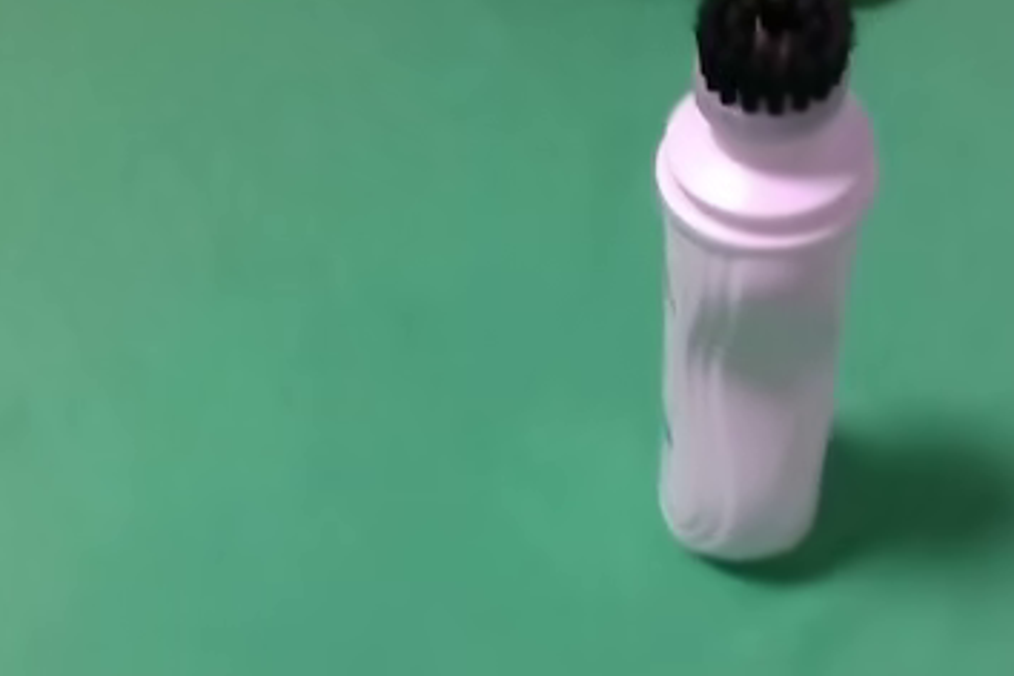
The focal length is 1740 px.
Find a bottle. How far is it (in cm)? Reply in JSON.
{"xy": [769, 141], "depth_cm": 29.9}
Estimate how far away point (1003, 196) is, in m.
0.46
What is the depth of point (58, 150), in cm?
48.4
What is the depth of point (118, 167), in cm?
48.0
